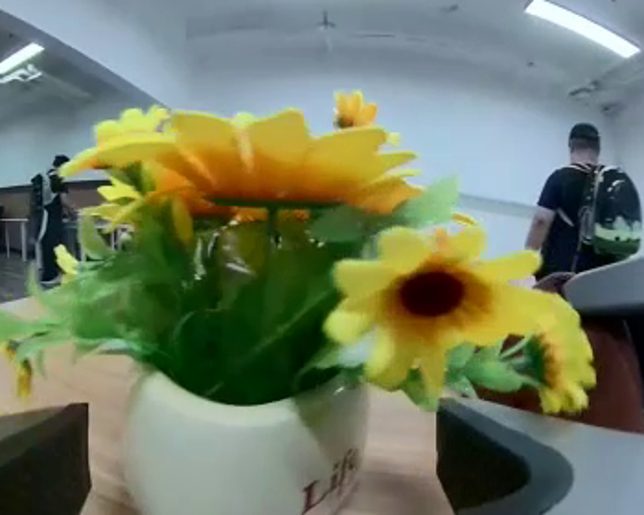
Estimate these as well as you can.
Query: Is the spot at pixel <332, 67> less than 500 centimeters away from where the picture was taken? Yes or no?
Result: yes
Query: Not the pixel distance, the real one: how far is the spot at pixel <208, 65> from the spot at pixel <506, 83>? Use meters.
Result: about 3.663 meters
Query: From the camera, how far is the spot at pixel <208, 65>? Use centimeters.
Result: about 298.8 centimeters
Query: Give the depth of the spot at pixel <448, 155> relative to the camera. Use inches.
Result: about 119.0 inches
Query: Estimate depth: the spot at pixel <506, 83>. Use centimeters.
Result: about 283.8 centimeters
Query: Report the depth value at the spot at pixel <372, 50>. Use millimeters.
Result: about 2897 millimeters
